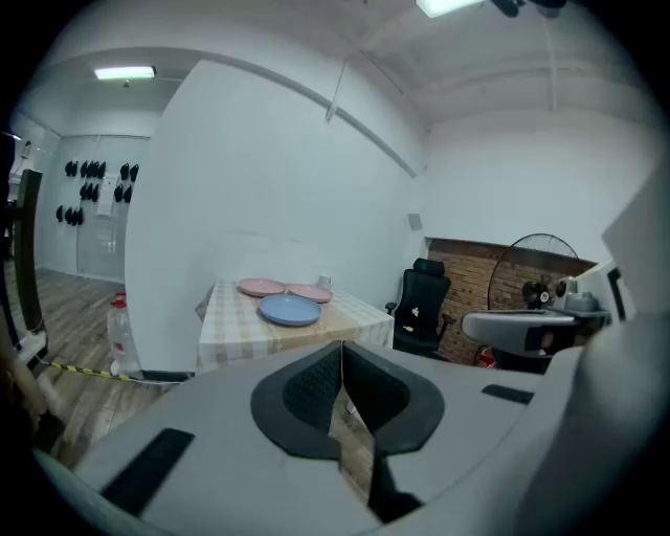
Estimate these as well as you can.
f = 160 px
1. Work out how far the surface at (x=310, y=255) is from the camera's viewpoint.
about 1093 mm
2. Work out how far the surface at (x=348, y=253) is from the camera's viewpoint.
about 1285 mm
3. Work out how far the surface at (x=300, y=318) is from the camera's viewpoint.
about 538 mm
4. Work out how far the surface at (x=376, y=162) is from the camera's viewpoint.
about 1300 mm
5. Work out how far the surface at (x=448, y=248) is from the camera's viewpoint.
about 1651 mm
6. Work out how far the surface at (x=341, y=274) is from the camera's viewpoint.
about 1287 mm
